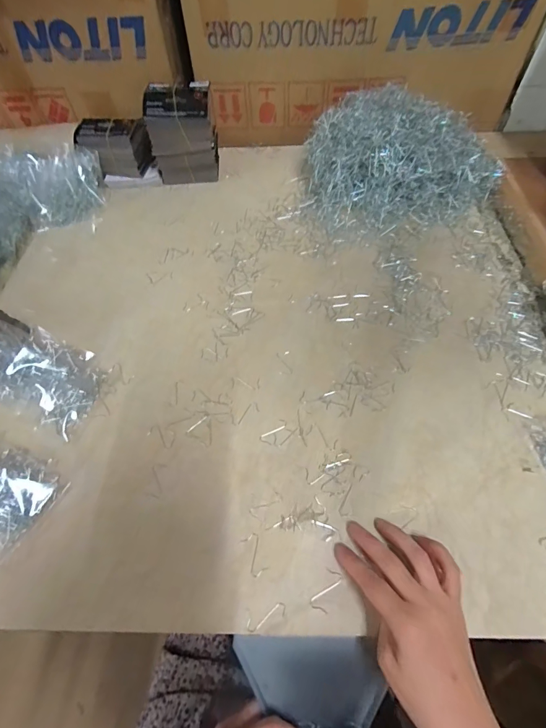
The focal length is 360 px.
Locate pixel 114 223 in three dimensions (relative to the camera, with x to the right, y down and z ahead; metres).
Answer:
(-0.268, -0.238, 0.615)

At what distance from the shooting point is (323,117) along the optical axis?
0.572 m

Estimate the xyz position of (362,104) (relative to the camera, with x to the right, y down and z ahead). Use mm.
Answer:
(131, -381, 532)

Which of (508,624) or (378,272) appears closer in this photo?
(508,624)

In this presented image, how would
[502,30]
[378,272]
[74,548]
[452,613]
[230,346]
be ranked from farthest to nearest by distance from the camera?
1. [502,30]
2. [378,272]
3. [230,346]
4. [74,548]
5. [452,613]

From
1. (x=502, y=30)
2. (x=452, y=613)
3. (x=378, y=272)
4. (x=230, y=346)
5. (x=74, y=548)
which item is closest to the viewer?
(x=452, y=613)

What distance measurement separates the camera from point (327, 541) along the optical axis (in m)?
0.342

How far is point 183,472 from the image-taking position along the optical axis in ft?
1.248

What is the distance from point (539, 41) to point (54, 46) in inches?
31.63

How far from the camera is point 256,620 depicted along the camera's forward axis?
31.2 cm

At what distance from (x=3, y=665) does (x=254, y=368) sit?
3.377ft

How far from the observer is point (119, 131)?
0.592 m

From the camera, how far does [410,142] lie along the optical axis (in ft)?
1.758

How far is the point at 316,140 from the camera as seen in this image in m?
0.583

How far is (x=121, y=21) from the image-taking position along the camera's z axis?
1.858ft

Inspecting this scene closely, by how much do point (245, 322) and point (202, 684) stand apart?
1.460 feet

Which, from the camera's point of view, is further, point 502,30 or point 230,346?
point 502,30

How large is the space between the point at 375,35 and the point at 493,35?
0.195 meters

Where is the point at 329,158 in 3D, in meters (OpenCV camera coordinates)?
(0.088, -0.321, 0.566)

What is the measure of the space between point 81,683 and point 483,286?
1.151 m

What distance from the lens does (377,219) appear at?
579 millimetres

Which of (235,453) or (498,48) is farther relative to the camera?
(498,48)

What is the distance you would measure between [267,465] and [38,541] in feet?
0.759
